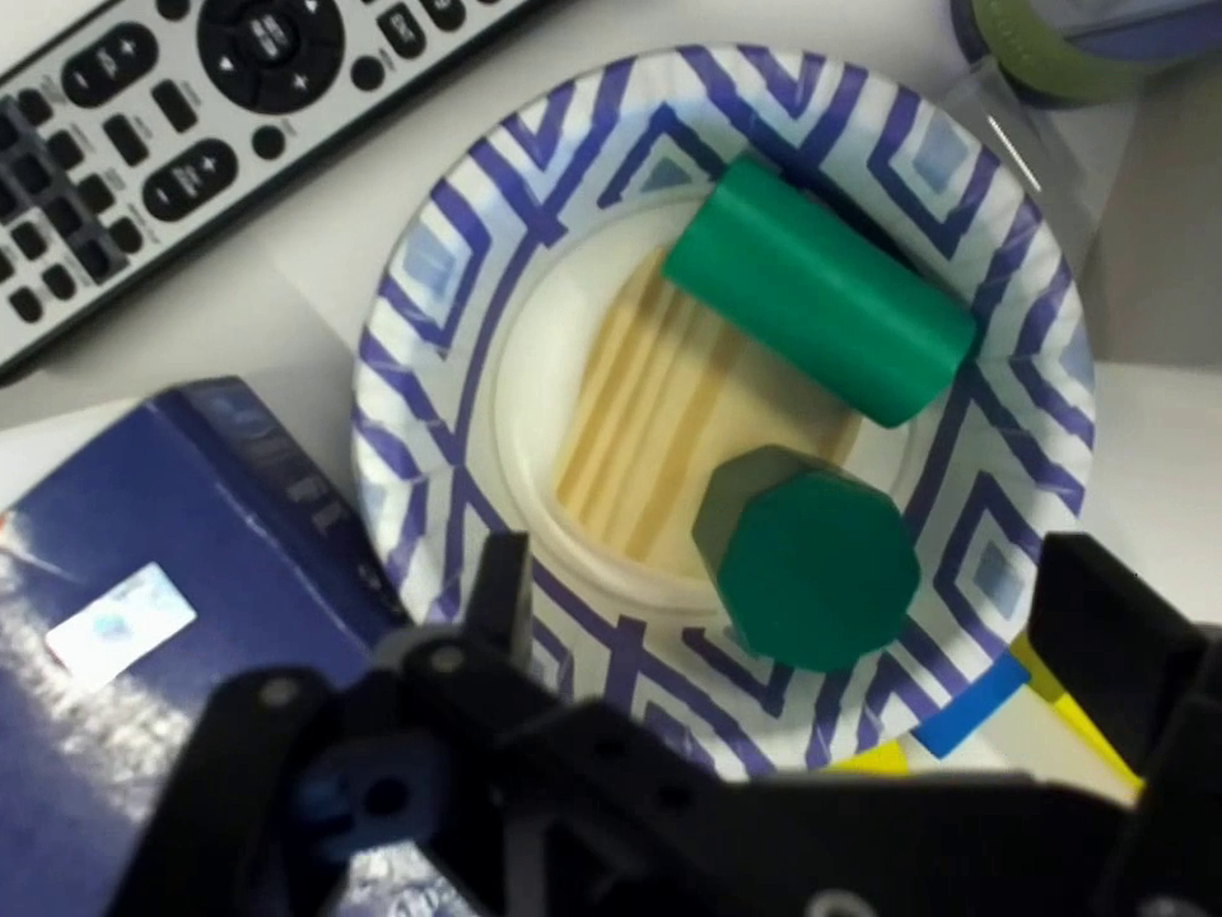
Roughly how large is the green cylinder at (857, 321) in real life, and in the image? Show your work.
Actual size ~ 6.2 cm
Edge pixels: (700, 210), (948, 386)
Size in the image = sqrt((948 - 700)**2 + (386 - 210)**2) = 304 px
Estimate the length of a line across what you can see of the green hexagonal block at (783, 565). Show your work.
Actual size ~ 3.7 cm
Edge pixels: (721, 595), (898, 513)
Size in the image = sqrt((898 - 721)**2 + (595 - 513)**2) = 195 px
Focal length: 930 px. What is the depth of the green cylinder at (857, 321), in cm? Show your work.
Depth = focal length * actual size / size in the image = 930 * 6.2 / 304 = 19.0 cm
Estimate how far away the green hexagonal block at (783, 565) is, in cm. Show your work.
Depth = focal length * actual size / size in the image = 930 * 3.7 / 195 = 17.6 cm
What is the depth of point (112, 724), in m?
0.19
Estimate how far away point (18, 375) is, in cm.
20.6
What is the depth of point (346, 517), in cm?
20.9
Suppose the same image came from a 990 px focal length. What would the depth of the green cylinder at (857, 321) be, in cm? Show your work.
Depth = focal length * actual size / size in the image = 990 * 6.2 / 304 = 20.2 cm
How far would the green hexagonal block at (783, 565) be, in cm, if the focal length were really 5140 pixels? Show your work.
Depth = focal length * actual size / size in the image = 5140 * 3.7 / 195 = 97.5 cm
